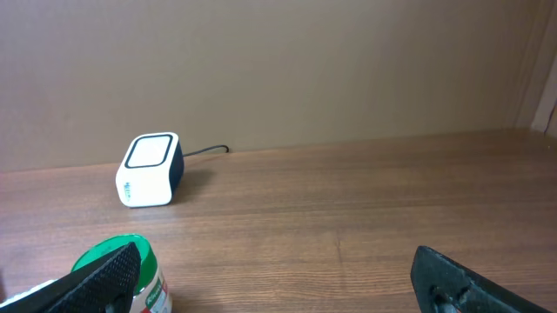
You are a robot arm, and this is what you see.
Input: Between the jar and the image centre, which has the smaller pixel x-coordinate, the centre or the object?
Output: The object
Input: Is the jar lost if only the left half of the frame is kept?
Output: No
Input: Is the boxy white scanner closest to the left or right edge of the photo?
Output: Left
